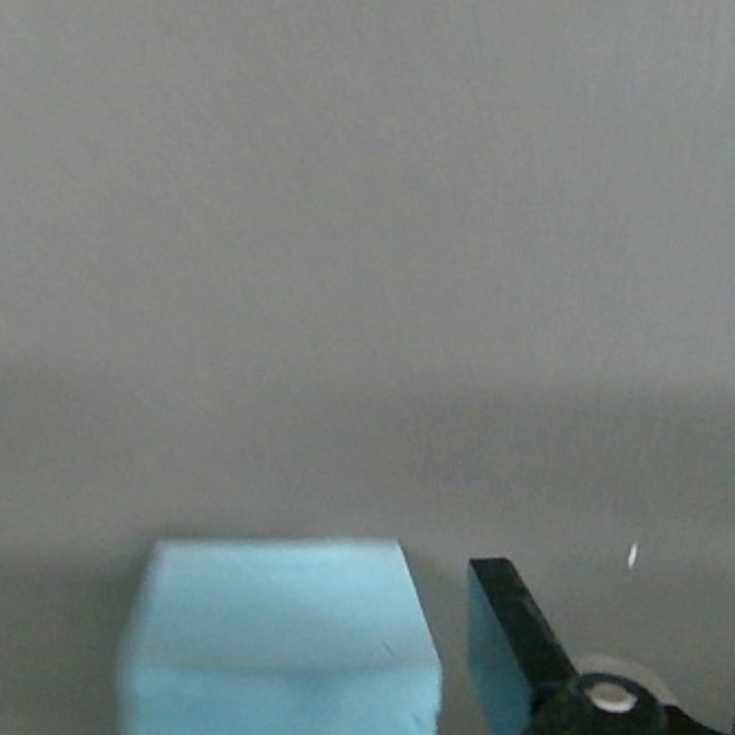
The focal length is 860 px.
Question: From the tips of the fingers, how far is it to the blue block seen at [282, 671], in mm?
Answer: 17

